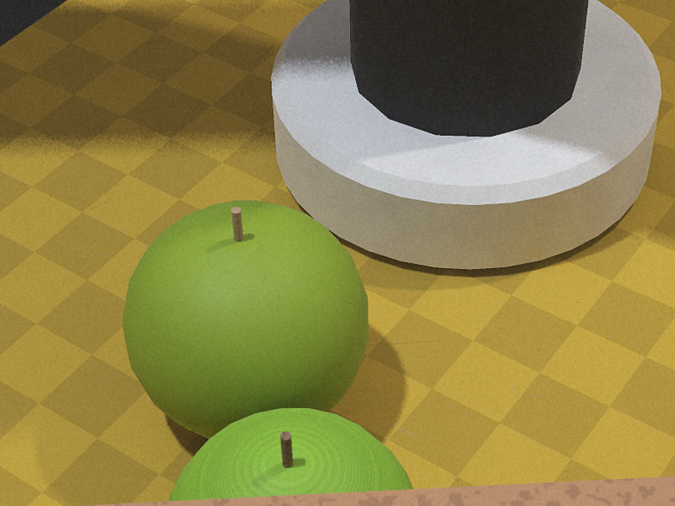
Question: depth from camera for pixel (461, 301)
Reply in plain English.
Answer: The range from the camera to pixel (461, 301) is 447 mm.

Question: Need depth of pixel (359, 411) from the camera. Reply in plain English.
Answer: From where the picture was taken, pixel (359, 411) is about 416 mm away.

Question: Please compute the straight-line distance between pixel (333, 484) and pixel (359, 411). Reply in plain English.
Answer: In the real scene, pixel (333, 484) and pixel (359, 411) are separated by 89 mm, point to point.

Question: At what distance from the camera does pixel (527, 293) appear? Reply in plain English.
Answer: Relative to the camera, pixel (527, 293) sits at a depth of 449 mm.

Question: Which one is closer up, pixel (480, 336) or pixel (333, 484)? Reply in plain English.
Answer: The nearer to the camera, of pixel (480, 336) and pixel (333, 484), is pixel (333, 484).

Question: camera to pixel (590, 186) distance pls
Reply in plain English.
Answer: The camera sees pixel (590, 186) at a depth of 442 mm.

Question: Compute the norm of the vector from pixel (70, 279) to pixel (590, 186). Reply in plain English.
Answer: Going straight from pixel (70, 279) to pixel (590, 186) covers 165 mm.

Question: Please tell me the depth of pixel (70, 279) as seen from the camera. Reply in plain English.
Answer: The distance from the camera to pixel (70, 279) comes out to 458 mm.

